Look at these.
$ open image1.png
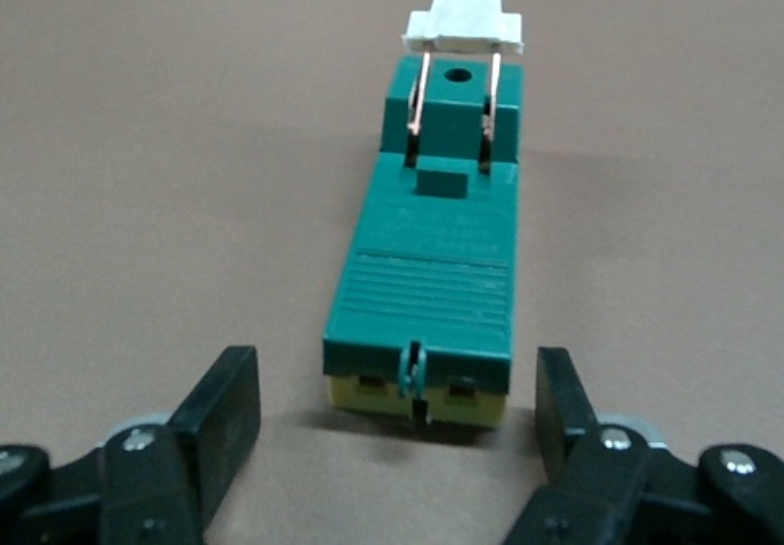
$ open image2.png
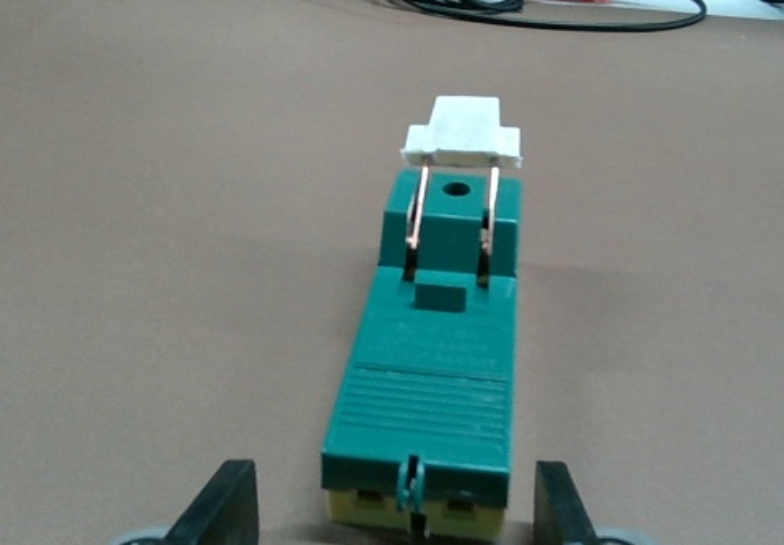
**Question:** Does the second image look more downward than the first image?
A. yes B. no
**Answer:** B

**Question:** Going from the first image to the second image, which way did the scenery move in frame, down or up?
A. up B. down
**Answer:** B

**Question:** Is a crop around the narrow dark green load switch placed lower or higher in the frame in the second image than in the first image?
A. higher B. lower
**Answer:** B

